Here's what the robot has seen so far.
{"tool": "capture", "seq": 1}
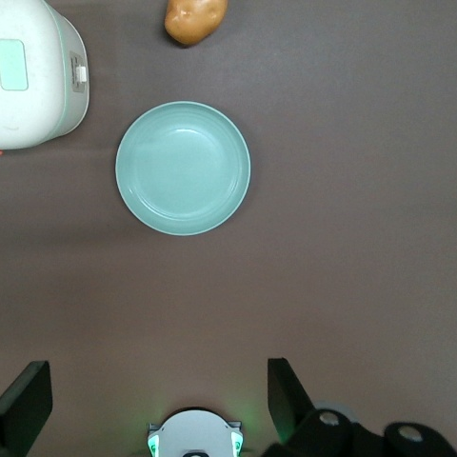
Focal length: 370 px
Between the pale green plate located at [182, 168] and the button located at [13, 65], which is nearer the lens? button
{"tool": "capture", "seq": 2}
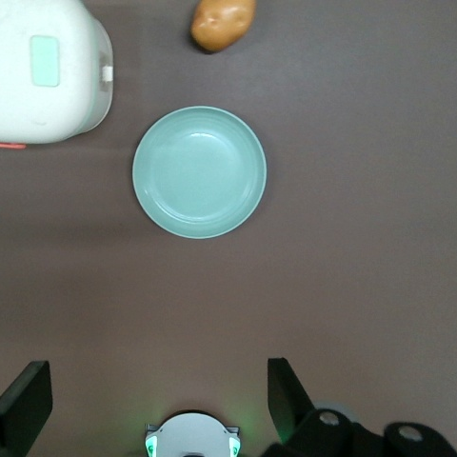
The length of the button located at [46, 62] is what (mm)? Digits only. 45
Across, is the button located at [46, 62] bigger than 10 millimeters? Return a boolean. true
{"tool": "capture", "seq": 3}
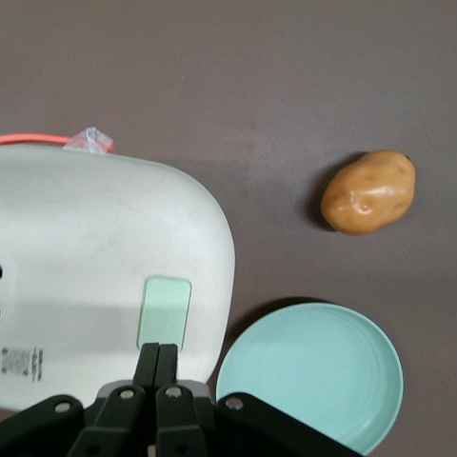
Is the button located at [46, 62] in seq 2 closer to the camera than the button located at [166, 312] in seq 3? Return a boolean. false
